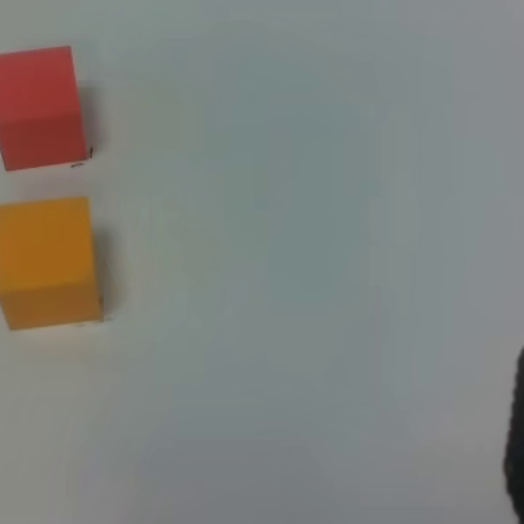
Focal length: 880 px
Please estimate how far the orange cube @ (45, 260) lies ahead of the gripper tips along its pointing axis. Answer: 216 mm.
Tell me the distance between the camera and the red cube @ (32, 85). Answer: 403 mm.
The red cube @ (32, 85) is to the right of the end effector, true? Answer: No.
The orange cube @ (45, 260) sits on which side of the fingers, left or right? Answer: Left.
